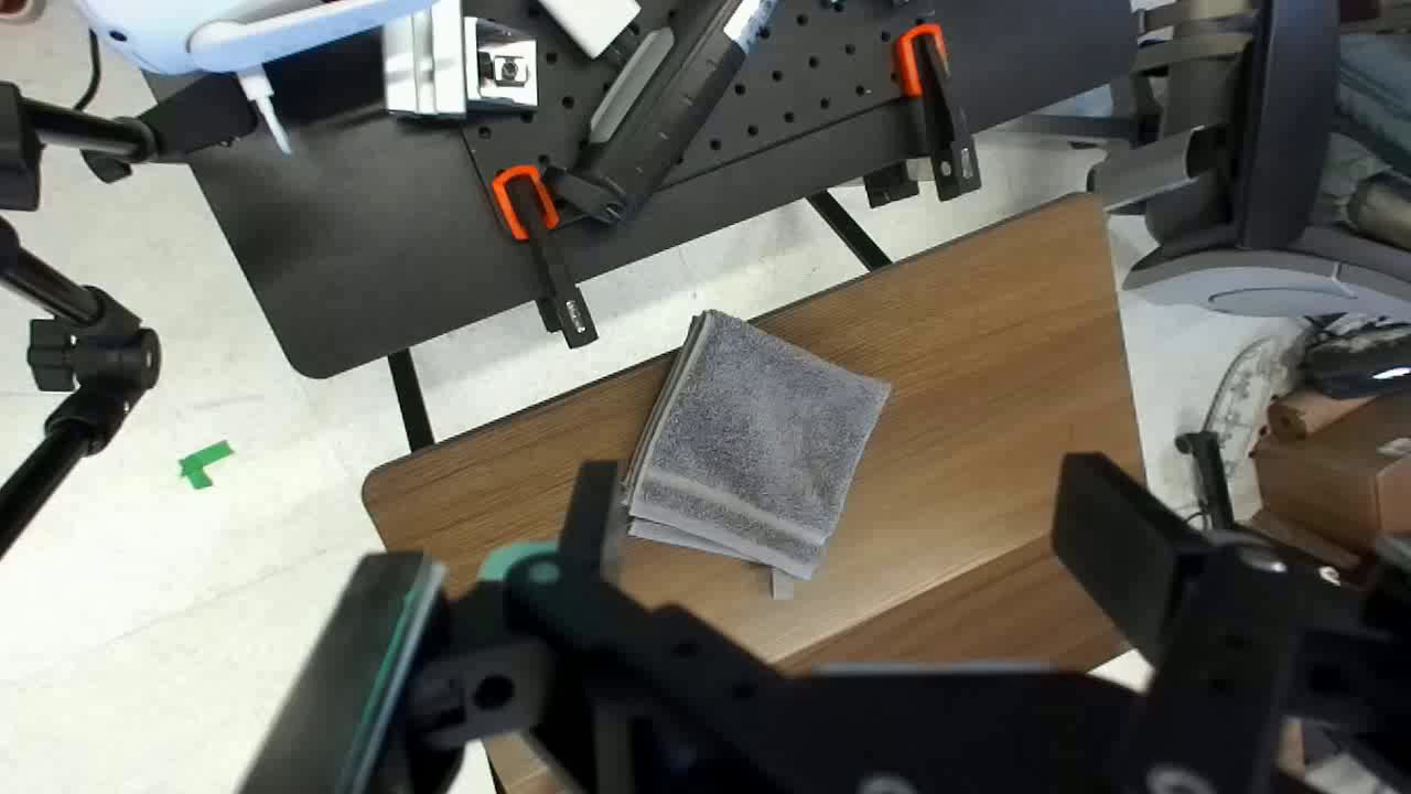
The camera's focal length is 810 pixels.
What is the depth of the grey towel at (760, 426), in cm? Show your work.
Actual size ≈ 16.8 cm
Opposite edges: (715, 542), (793, 345)
Apparent size = √((793 - 715)² + (542 - 345)²) = 212 px
Depth = focal length · actual size / apparent size = 810 · 16.8 / 212 = 64.2 cm
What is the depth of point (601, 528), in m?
0.128
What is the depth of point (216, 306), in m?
1.137
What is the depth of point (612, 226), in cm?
51.4
